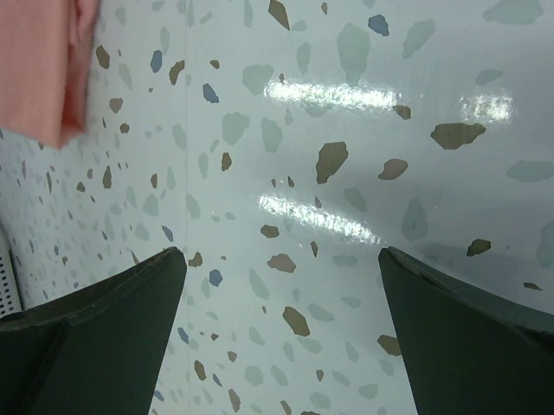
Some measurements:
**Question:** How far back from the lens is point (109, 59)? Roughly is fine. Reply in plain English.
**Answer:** In camera coordinates, point (109, 59) has a depth of 26 cm.

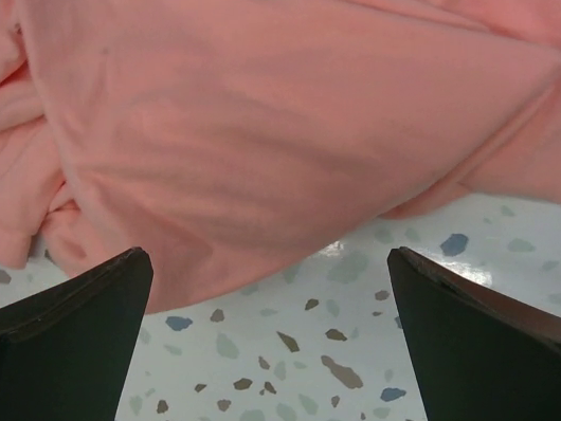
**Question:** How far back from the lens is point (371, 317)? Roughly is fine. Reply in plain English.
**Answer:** In camera coordinates, point (371, 317) has a depth of 26 cm.

